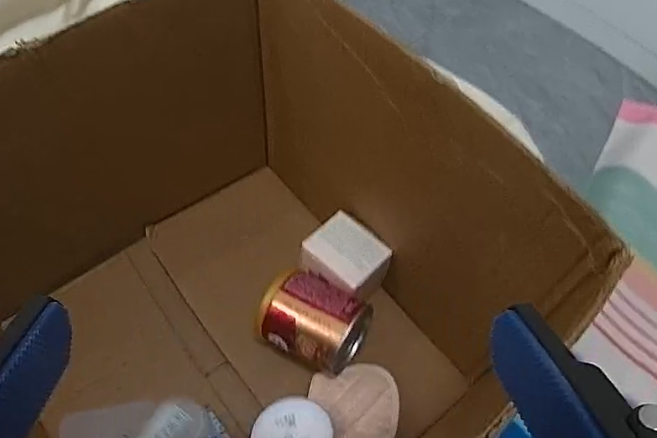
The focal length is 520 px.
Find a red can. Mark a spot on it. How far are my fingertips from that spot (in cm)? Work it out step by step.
Where the fingertips would meet: at (282, 300), depth ≈ 12.9 cm
Red can: at (310, 319), depth ≈ 31.6 cm
Ahead = object depth - fingertip depth = 31.6 - 12.9 = 18.7 cm
Right of the fingertips ≈ 1.9 cm
Down from the fingertips ≈ 6.6 cm
Total distance = √(ahead² + right² + down²) = √(18.7² + 1.9² + 6.6²) = 19.9 cm
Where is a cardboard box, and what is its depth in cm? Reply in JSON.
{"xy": [142, 164], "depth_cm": 37.3}
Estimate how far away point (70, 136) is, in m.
0.32
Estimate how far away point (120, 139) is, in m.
0.34
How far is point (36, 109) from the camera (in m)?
0.28
